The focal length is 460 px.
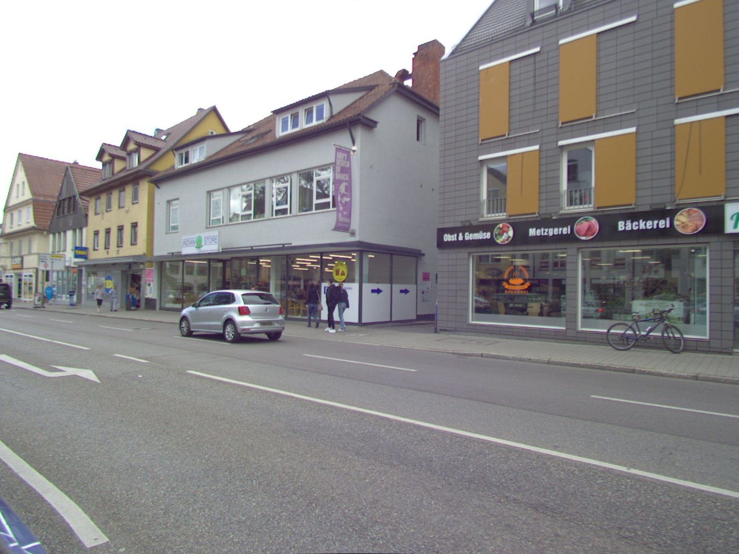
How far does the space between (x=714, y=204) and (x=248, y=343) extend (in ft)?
37.8

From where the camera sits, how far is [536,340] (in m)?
12.8

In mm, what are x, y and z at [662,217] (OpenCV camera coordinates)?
(7126, -1403, 11372)

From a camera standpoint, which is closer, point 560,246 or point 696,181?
point 696,181

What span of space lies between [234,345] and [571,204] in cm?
983

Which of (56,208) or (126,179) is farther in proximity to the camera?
(56,208)

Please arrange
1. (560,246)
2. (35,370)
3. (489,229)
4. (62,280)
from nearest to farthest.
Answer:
1. (35,370)
2. (560,246)
3. (489,229)
4. (62,280)

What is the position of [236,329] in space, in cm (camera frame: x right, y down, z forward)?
(-356, 137, 1229)

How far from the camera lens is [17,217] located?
4888 cm

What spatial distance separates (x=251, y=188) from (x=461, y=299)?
41.4ft

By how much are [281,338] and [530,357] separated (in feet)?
23.3

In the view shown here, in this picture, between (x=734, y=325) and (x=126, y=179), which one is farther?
(x=126, y=179)

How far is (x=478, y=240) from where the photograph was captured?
14.6 metres

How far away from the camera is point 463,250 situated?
14834 millimetres

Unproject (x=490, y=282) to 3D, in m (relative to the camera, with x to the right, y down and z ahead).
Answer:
(4.39, 0.19, 16.87)

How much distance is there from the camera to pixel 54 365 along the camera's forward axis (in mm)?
8056

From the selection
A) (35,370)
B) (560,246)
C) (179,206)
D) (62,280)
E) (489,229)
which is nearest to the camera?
(35,370)

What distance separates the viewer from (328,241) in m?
19.1

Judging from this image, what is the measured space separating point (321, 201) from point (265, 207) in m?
3.55

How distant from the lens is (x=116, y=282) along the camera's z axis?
32259mm

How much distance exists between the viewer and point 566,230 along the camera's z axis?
12.7 m

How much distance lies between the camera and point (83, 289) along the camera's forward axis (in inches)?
1425

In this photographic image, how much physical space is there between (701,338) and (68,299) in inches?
1626
